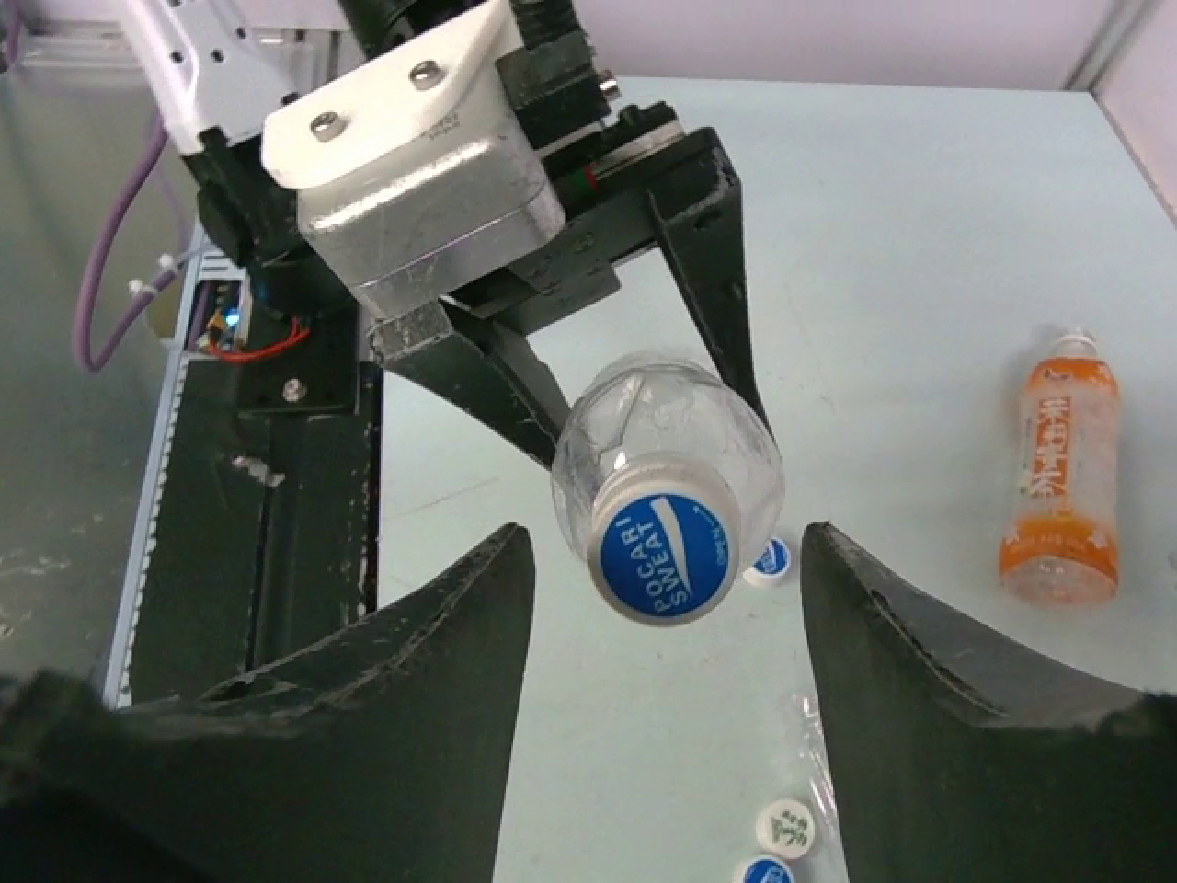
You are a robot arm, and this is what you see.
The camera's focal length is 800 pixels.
(1) Assuming x increases rightward, does the orange bottle at pixel (1060, 541) have a larger x-coordinate than the image's centre pixel? Format: JSON
Solution: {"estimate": "yes"}
(2) If you set aside whichever of the orange bottle at pixel (1060, 541) and the white cap at pixel (664, 506) is farther from the camera, is the white cap at pixel (664, 506) what remains? Format: JSON
Solution: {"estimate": "yes"}
(3) If the orange bottle at pixel (1060, 541) gets towed away from the middle of the image, which side goes first, right or left? Format: JSON
Solution: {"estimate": "right"}
(4) Moving the orange bottle at pixel (1060, 541) and the white cap at pixel (664, 506) only sideways so that one eclipses the other as seen from the camera, which gets eclipsed, the orange bottle at pixel (1060, 541) or the white cap at pixel (664, 506)? Format: JSON
Solution: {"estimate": "the orange bottle"}
